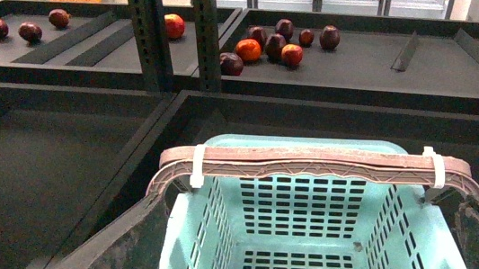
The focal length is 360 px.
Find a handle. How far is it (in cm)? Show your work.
Location: (314, 162)
Edges: (160, 166), (471, 176)
Size in the image = √((471 - 160)² + (176 - 166)²) = 311 px
Real size ≈ 25.4 cm
Depth = focal length · real size / size in the image = 360 · 25.4 / 311 = 29.4 cm
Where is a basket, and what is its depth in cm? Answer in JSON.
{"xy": [261, 151], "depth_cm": 29.9}
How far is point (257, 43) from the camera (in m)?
1.278
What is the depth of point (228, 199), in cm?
54.0
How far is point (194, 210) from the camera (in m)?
0.405
